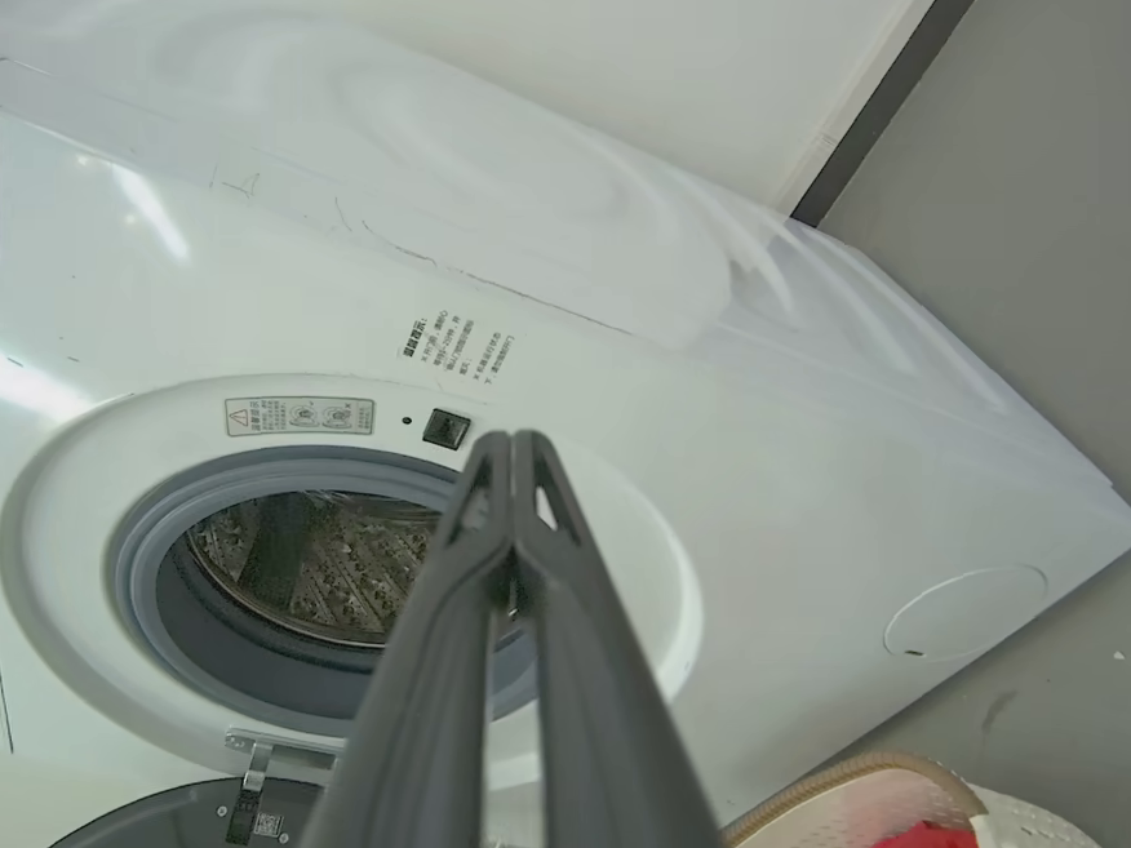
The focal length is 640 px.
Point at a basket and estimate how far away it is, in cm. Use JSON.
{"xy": [798, 842], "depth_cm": 49.0}
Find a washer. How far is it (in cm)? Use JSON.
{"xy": [178, 254], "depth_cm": 27.4}
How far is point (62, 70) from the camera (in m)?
0.285
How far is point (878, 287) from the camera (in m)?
0.671
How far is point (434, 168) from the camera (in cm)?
38.4
